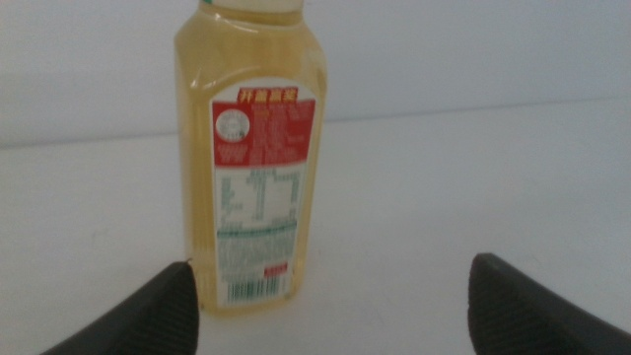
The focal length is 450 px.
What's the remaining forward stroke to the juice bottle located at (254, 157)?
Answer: About 7.3 cm along the axis.
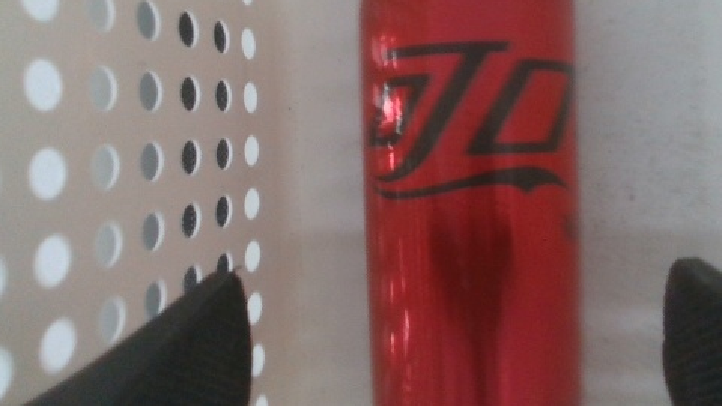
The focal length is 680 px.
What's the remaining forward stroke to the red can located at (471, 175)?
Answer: About 4.4 cm along the axis.
